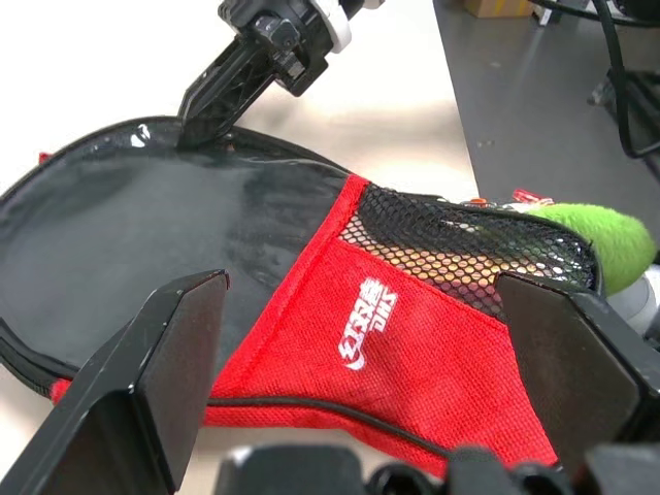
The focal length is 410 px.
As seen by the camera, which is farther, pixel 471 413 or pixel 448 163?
pixel 448 163

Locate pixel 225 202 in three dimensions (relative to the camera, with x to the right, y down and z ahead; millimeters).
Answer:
(-57, -25, 221)

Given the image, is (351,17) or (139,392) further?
(351,17)

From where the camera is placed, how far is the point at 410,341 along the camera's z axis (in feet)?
0.527

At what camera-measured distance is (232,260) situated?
0.196 m

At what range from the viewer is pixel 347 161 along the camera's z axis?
10.54 inches

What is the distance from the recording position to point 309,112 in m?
0.306

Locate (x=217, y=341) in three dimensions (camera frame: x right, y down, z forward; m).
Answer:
(-0.027, 0.022, 0.096)

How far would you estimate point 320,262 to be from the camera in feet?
0.628

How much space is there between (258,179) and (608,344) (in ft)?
0.640

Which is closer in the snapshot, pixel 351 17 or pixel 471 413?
pixel 471 413

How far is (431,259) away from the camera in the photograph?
7.27 inches

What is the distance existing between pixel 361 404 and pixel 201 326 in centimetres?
8.5

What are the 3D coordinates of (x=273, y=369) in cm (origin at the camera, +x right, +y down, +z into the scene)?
(-2.1, 4.6, 15.6)

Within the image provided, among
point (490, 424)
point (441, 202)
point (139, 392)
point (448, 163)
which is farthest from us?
point (448, 163)

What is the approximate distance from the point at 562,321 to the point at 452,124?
271mm

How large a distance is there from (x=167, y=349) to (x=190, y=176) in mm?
182

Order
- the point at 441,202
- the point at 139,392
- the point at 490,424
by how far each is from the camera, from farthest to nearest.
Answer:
the point at 441,202 > the point at 490,424 > the point at 139,392

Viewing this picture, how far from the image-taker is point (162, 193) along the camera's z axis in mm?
220

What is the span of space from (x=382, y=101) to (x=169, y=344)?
30.6 cm

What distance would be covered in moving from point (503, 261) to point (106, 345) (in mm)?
157

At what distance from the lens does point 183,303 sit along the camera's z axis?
0.074 metres

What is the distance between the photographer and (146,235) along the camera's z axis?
0.200 metres
